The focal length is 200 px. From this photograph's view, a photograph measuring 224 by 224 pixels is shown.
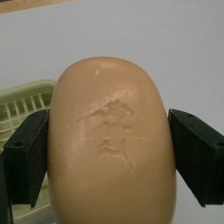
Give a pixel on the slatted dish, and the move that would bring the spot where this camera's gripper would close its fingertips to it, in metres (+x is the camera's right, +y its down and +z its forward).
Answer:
(12,112), offset (-0.097, -0.007, 0.081)

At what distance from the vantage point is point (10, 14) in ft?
1.007

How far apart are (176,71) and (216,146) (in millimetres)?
230

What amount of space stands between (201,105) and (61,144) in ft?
0.723

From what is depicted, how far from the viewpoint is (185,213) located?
18.5 cm

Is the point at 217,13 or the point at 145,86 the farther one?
the point at 217,13

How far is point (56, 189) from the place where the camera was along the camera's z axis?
0.248ft

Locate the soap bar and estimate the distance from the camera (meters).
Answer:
(109,139), 0.079 meters

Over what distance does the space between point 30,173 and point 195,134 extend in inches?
2.43

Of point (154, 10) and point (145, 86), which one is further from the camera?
point (154, 10)

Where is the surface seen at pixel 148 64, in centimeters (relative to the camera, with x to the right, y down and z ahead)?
(4.8, -6.4, 28.3)

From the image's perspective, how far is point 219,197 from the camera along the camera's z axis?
0.075m

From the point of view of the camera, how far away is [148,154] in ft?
0.265

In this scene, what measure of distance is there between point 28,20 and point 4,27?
0.038 metres

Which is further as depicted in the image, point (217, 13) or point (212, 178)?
point (217, 13)

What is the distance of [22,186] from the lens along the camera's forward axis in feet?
0.215

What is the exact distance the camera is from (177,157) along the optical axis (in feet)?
0.297

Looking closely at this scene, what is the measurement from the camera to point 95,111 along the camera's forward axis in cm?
8.3

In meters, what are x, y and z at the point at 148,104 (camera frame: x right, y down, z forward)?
(0.016, -0.003, 0.090)
